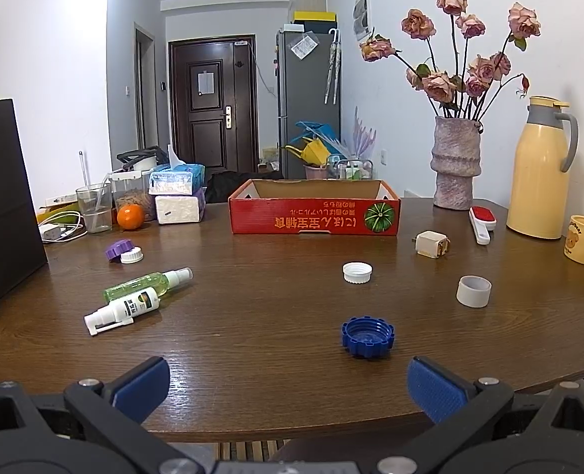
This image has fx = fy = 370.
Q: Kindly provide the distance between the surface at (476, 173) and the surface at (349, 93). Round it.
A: 2.4 meters
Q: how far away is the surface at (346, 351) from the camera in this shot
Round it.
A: 0.4 meters
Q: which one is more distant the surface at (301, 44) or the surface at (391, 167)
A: The surface at (301, 44)
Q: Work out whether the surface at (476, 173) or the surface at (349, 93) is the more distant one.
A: The surface at (349, 93)
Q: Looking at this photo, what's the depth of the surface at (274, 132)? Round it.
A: 5.1 meters
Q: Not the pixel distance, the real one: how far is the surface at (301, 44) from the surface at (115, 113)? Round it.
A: 1.8 meters
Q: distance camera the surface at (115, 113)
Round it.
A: 3.0 meters
